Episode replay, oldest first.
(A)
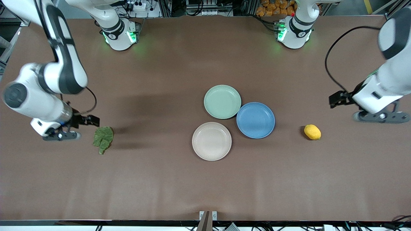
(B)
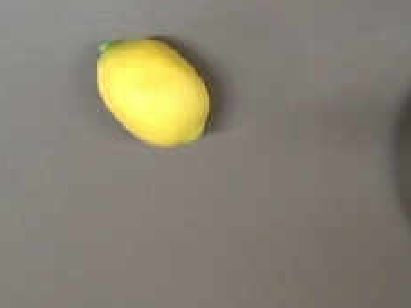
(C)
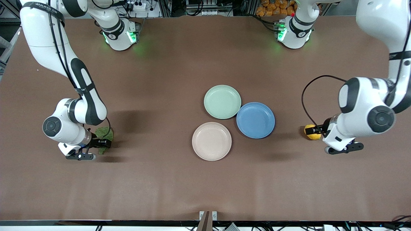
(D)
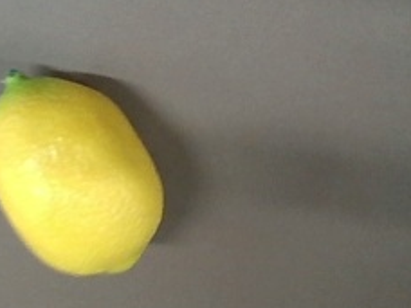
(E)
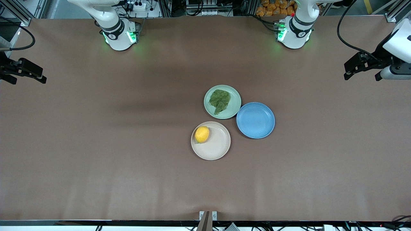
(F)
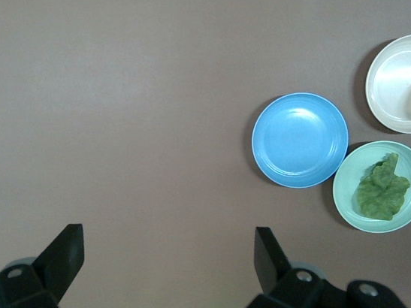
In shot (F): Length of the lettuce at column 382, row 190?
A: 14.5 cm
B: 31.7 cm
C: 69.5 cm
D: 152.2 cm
A
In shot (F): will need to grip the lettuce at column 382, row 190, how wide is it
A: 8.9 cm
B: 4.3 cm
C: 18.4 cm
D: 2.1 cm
A
